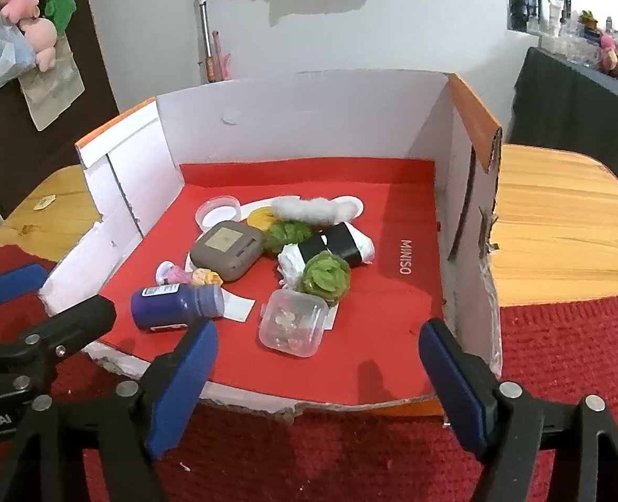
1. Which one is farther, camera-wise: pixel (x=150, y=172) or the wooden table at (x=571, y=228)? Don't guess: give "None" if it isn't shown.
Pixel (x=150, y=172) is deeper.
2. Estimate how far pixel (x=558, y=103) lies from pixel (x=259, y=468) in the physical scene. Roughly is fine.
That's roughly 1143 millimeters.
3. If I'm looking through this camera, how far away is the cardboard box at (x=319, y=123)? Roughly is fine. Don't guess: give "None" if it isn't shown.
The cardboard box at (x=319, y=123) sits about 263 millimeters away.
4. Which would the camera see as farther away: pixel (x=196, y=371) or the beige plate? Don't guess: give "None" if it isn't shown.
None
5. Give a pixel on a purple bottle, and its distance along the optical axis in mm. Don't guess: give "None" if it isn't shown.
(x=178, y=306), 181 millimeters
